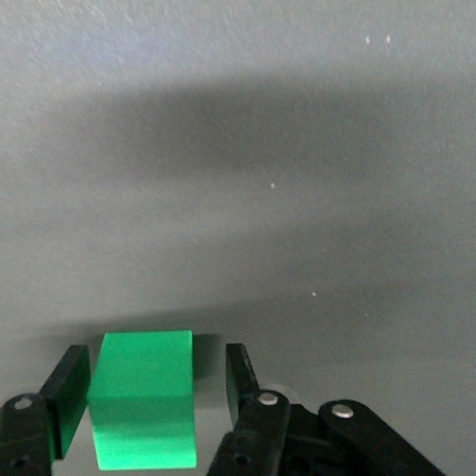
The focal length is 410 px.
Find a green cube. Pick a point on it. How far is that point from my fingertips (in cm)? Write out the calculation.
Where the fingertips would meet: at (158, 382), depth ≈ 16.4 cm
Green cube: at (144, 398), depth ≈ 12.7 cm
Ahead = object depth − fingertip depth = 12.7 − 16.4 = -3.7 cm
Right of the fingertips ≈ -0.2 cm
Down from the fingertips ≈ -0.9 cm
Distance = √(ahead² + right² + down²) = √((-3.7)² + (-0.2)² + (-0.9)²) = 3.8 cm
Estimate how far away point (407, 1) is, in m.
0.118
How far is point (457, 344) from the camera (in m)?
0.160
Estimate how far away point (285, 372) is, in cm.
16.5
